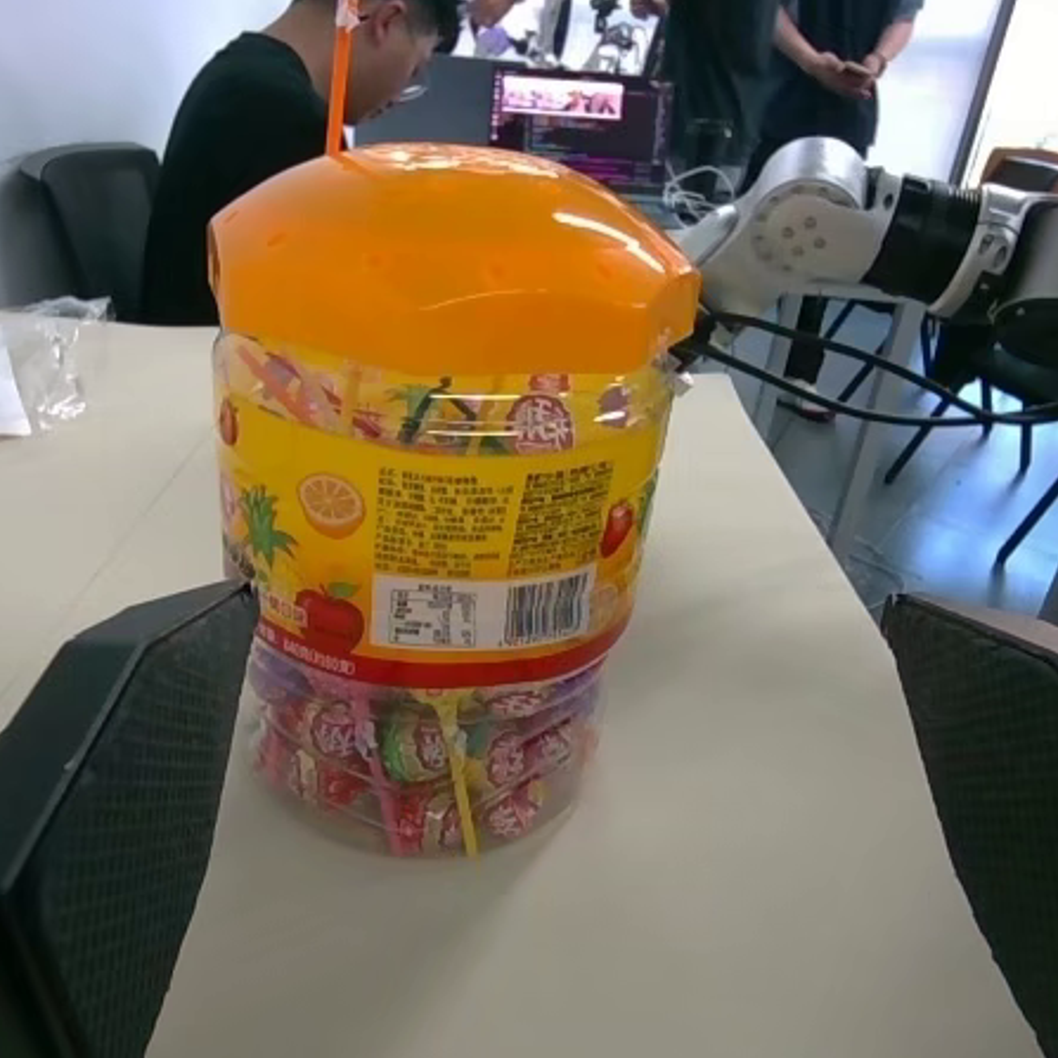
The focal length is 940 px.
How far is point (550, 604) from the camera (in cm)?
22.6
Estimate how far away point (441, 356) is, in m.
0.196
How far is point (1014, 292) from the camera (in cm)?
39.4
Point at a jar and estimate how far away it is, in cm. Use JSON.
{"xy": [457, 460], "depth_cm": 19.9}
